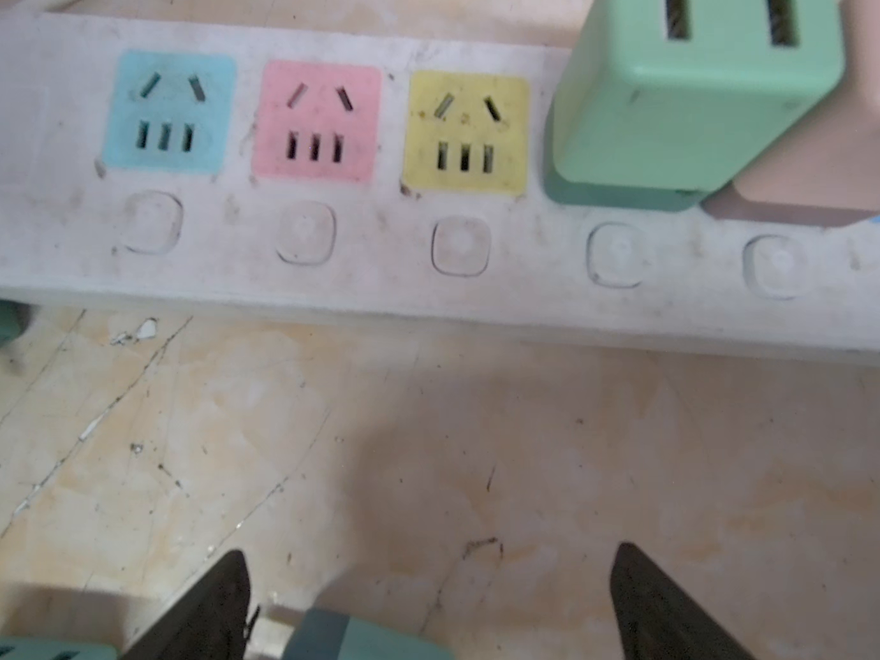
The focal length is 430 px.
Input: Approaching the teal plug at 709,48 to sweep it apart from the blue socket block at 169,114: come at it from the right or left, in camera terms?
Output: Left
Input: If a divider is placed between the blue socket block at 169,114 and the teal plug, on which side of it in the image does the teal plug end up, left or right?
Output: Right
Input: If the hand sits mid-frame, which side of it, right or left, has less room to spare because of the white power strip?
Output: Left
Input: Starting at the camera, which would the arm touch after the longer straight move, the blue socket block at 169,114 or the teal plug?
Output: The blue socket block
Input: Is the white power strip most distant from the right or left edge of the photo?
Output: Right
Input: Suppose a radar at the camera lens pinged once. Would the echo off the blue socket block at 169,114 arrive before the echo off the teal plug?
Output: No
